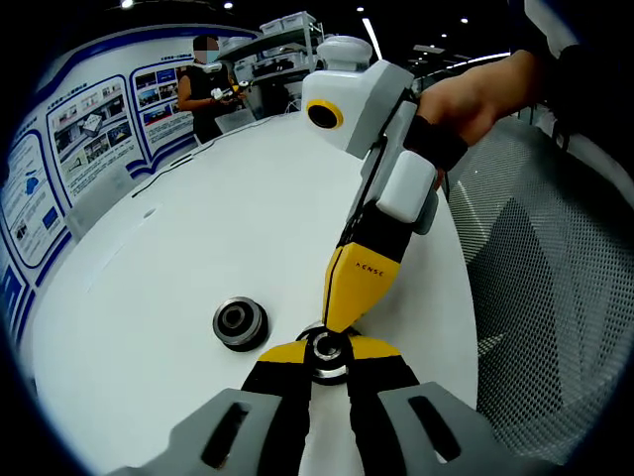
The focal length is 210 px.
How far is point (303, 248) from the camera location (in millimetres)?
218

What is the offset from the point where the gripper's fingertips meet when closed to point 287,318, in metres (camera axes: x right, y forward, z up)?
(-0.032, 0.042, -0.002)

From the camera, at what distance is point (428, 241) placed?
0.204m

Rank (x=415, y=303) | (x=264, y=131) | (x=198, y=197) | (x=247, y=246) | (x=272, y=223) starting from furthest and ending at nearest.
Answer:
(x=264, y=131), (x=198, y=197), (x=272, y=223), (x=247, y=246), (x=415, y=303)

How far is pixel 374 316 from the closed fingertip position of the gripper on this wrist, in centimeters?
5.0

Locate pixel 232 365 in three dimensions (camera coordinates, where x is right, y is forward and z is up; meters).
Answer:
(-0.069, 0.128, -0.092)

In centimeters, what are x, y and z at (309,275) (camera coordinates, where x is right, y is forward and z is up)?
(-1.2, 19.0, -2.9)

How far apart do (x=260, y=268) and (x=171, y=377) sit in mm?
141

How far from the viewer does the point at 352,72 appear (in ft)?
0.324

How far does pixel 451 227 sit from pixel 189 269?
12.45 inches

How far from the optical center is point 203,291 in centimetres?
18.7

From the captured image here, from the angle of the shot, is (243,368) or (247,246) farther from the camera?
(247,246)

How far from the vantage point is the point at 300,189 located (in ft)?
1.057

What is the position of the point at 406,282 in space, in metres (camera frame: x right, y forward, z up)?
(0.073, 0.170, -0.034)

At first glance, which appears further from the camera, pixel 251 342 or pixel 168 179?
pixel 168 179

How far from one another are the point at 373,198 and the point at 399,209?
13mm

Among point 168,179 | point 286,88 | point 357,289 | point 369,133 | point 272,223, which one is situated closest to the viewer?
point 357,289

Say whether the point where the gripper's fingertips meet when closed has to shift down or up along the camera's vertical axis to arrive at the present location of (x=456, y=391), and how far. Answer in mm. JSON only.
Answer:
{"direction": "down", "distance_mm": 41}

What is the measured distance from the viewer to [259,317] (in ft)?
0.464

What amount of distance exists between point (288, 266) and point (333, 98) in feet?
0.495

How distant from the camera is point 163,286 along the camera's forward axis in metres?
0.196

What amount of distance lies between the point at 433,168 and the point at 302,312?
13.7 centimetres

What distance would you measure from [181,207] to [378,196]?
41.3 cm

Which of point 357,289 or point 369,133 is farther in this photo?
point 369,133

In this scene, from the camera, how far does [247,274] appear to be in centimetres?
19.9

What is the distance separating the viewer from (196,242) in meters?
0.252

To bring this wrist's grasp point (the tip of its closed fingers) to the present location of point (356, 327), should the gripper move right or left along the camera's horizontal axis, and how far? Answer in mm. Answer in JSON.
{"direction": "right", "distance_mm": 21}
